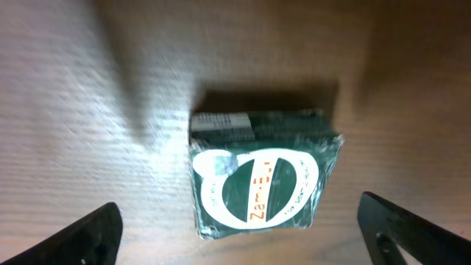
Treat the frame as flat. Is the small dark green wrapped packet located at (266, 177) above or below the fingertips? above
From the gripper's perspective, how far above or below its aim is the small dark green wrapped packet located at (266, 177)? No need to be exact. 1 centimeter up
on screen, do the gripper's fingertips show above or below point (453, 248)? above
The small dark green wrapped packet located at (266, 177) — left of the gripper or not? no
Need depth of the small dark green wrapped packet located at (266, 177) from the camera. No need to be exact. 11 centimeters
